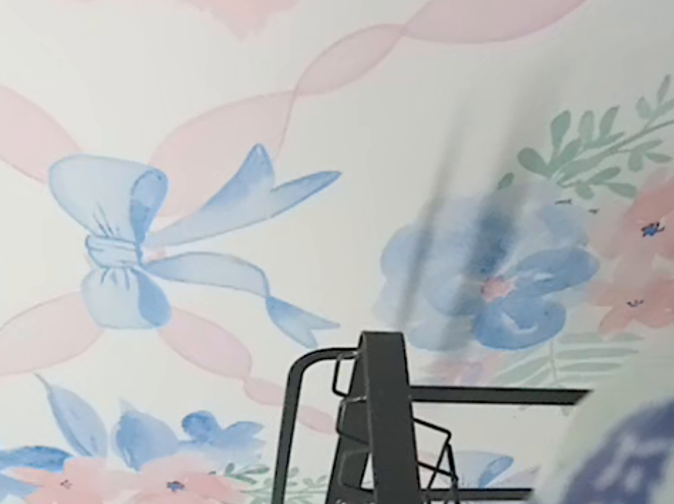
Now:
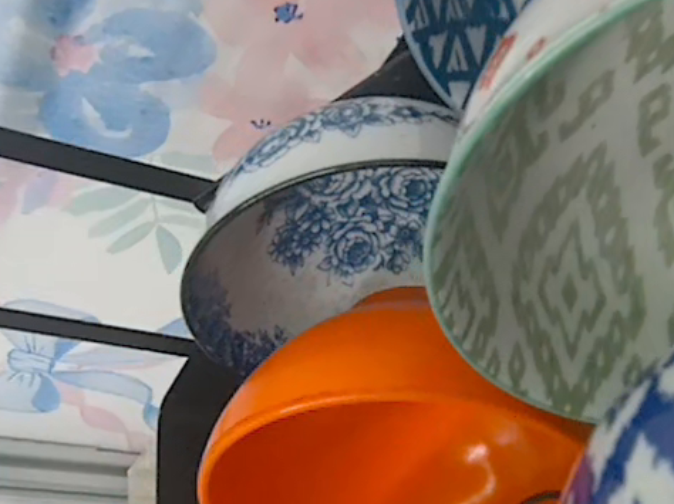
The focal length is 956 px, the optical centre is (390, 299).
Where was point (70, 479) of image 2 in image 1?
out of view
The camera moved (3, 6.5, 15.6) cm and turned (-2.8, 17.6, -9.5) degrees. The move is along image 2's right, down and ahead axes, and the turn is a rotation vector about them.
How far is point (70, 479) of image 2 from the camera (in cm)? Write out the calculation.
Same point in image 1: out of view, so can't triangulate
Estimated depth ≈ 74.2 cm
